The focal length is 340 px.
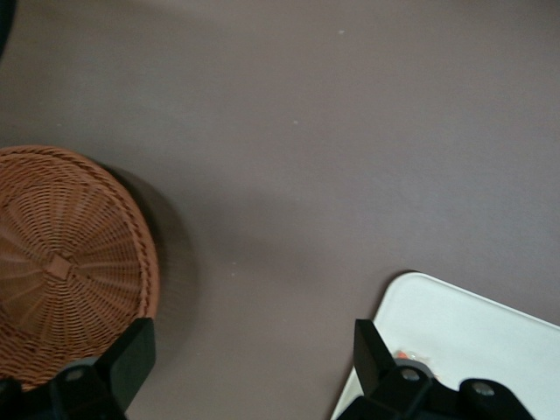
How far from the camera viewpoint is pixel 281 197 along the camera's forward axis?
1.323ft

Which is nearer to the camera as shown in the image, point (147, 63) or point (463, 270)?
point (463, 270)

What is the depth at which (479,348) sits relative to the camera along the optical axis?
38.8 centimetres

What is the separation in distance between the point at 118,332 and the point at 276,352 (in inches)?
7.84

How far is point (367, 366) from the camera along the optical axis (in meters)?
0.122

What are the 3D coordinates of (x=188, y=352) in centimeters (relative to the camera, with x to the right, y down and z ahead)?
(-11.9, 17.5, 43.0)

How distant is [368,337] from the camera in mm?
127

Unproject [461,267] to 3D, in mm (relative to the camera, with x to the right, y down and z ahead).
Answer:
(204, 60, 385)

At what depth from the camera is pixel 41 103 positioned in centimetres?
42.8

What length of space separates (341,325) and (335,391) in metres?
0.084

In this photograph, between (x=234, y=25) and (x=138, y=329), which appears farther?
(x=234, y=25)

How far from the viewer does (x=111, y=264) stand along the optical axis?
0.411 metres

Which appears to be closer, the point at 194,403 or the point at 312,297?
the point at 312,297

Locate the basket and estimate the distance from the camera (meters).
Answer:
[61,263], 0.417 meters

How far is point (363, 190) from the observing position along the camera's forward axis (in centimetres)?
39.2

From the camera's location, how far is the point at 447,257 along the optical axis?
1.267 feet

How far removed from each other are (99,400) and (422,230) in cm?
36.6

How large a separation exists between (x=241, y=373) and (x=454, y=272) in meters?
0.285
